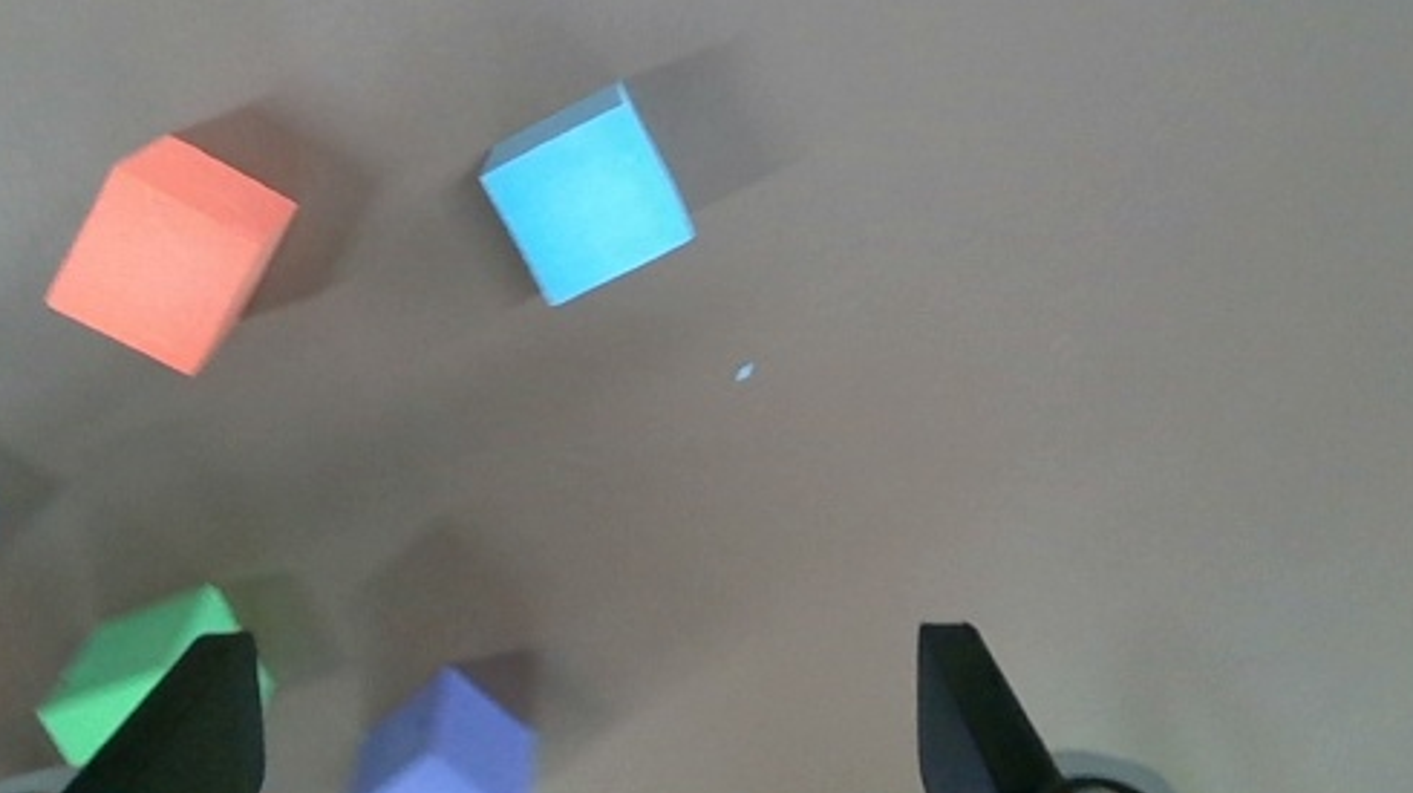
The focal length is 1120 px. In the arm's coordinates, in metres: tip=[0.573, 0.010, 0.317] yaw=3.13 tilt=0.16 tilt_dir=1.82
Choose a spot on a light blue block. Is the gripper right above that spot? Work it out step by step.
Light blue block: pixel (583, 191)
Where the gripper would land: (597, 211)
Error right in the picture: about -0.005 m
Error up in the picture: about 0.007 m
Picture right, in the arm's axes = (cos(yaw), sin(yaw)) = (cos(3.13), sin(3.13)) = (-1.000, 0.012)
Picture up, in the arm's axes = (-sin(yaw), cos(yaw)) = (-0.012, -1.000)
Move = error right * picture right + error up * picture up = -0.005 * (-1.000, 0.012) + 0.007 * (-0.012, -1.000) = (0.005, -0.007) m
New position = tip + move = (0.573, 0.010) + (0.005, -0.007) = (0.578, 0.003) m
Length of the move = sqrt(0.005^2 + (-0.007)^2) = 0.009 m
Lined up (within 0.02 m)? 0.009 < 0.02, so yes
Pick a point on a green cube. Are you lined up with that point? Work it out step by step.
Green cube: pixel (122, 661)
Where the gripper would land: (597, 211)
Error right in the picture: about -0.214 m
Error up in the picture: about -0.202 m
Picture right, in the arm's axes = (cos(yaw), sin(yaw)) = (cos(3.13), sin(3.13)) = (-1.000, 0.012)
Picture up, in the arm's axes = (-sin(yaw), cos(yaw)) = (-0.012, -1.000)
Move = error right * picture right + error up * picture up = -0.214 * (-1.000, 0.012) + (-0.202) * (-0.012, -1.000) = (0.216, 0.199) m
New position = tip + move = (0.573, 0.010) + (0.216, 0.199) = (0.789, 0.209) m
Length of the move = sqrt(0.216^2 + 0.199^2) = 0.294 m
Lined up (within 0.02 m)? 0.294 >= 0.02, so no
